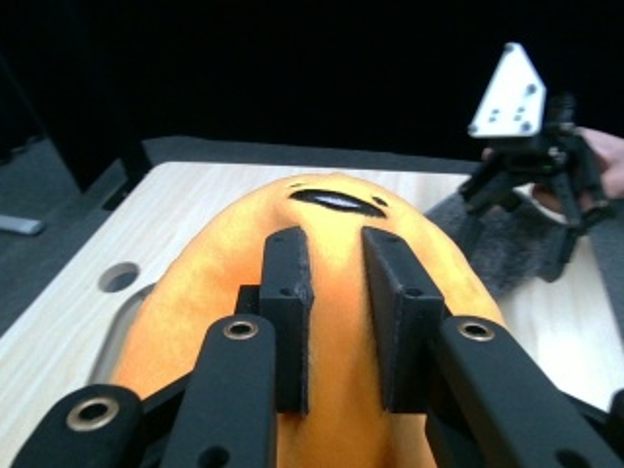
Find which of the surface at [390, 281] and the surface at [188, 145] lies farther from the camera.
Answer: The surface at [188, 145].
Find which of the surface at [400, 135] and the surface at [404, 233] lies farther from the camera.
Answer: The surface at [400, 135].
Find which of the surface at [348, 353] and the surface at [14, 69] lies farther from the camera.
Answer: The surface at [14, 69].
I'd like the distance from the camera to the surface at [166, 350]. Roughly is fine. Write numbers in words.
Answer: Ten centimetres.
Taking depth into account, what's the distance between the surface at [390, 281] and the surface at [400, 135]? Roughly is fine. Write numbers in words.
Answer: One hundred seven centimetres.
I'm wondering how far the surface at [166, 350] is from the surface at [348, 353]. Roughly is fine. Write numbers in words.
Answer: Four centimetres.
